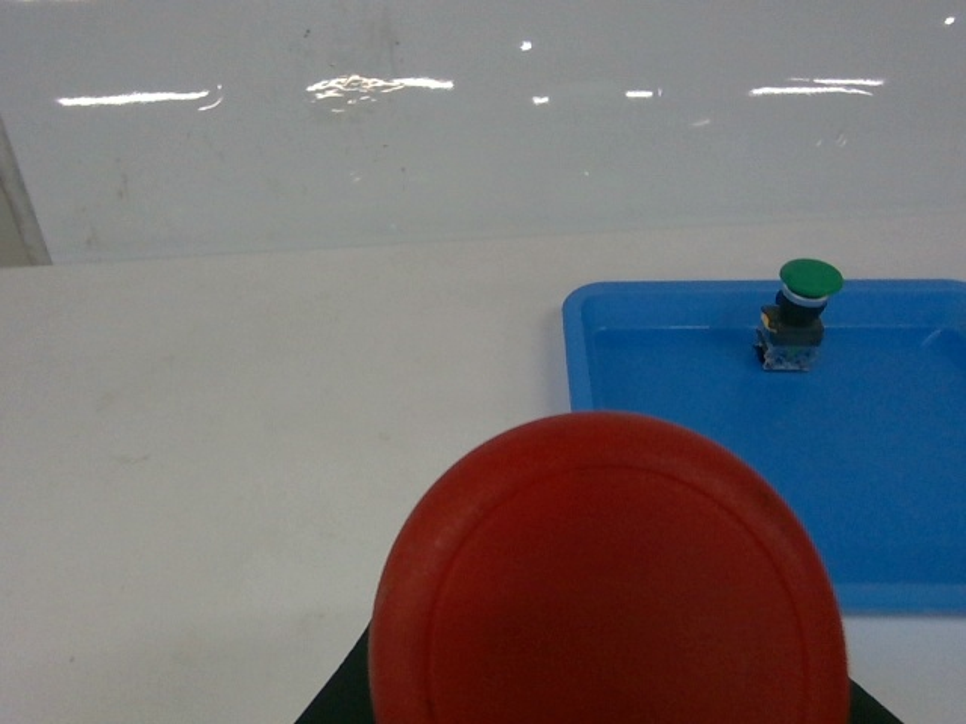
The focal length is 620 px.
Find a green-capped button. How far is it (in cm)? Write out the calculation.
Location: (809, 278)
Endpoints: (781, 278), (842, 278)
Span in pixels = 842 - 781 = 61 px
Actual span ≈ 3.8 cm
Depth = focal length · actual span / span in pixels = 620 · 3.8 / 61 = 38.6 cm
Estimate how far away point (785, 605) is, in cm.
7.0
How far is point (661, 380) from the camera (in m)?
0.431
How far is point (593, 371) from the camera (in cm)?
43.0
